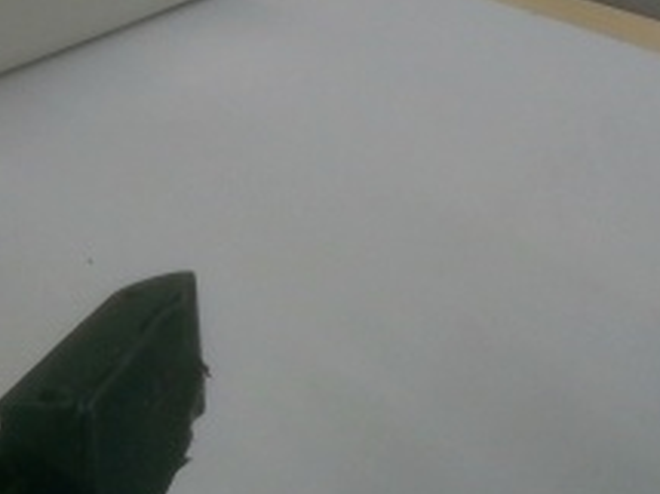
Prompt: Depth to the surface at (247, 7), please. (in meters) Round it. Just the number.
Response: 0.43

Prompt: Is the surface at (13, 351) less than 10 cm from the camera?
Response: No

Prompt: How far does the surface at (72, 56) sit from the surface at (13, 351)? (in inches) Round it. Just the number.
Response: 8

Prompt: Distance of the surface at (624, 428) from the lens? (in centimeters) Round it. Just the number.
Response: 20

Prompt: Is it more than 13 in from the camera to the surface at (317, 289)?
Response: No

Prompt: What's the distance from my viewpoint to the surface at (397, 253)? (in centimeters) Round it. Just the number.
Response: 26

